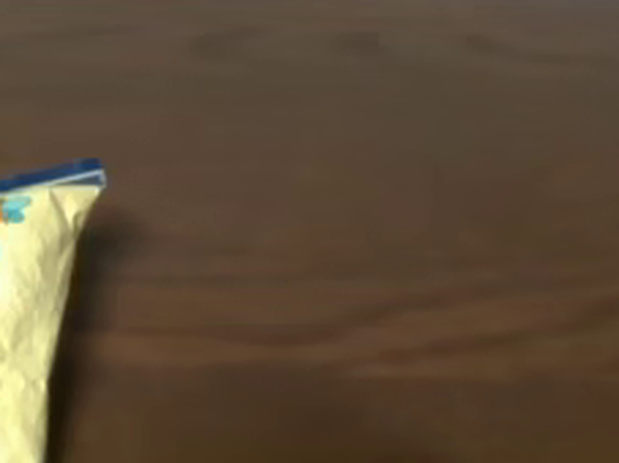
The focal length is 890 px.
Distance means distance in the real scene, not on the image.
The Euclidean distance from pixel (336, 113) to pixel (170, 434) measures 8.8 inches.
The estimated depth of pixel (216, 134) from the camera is 17.1 inches.
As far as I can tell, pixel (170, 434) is 11.3 inches from the camera.
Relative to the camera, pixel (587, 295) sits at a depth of 14.3 inches.
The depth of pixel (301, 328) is 13.1 inches.
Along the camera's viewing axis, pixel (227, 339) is 12.8 inches out.
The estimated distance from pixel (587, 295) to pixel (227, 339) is 5.7 inches.
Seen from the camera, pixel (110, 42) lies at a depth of 19.9 inches.
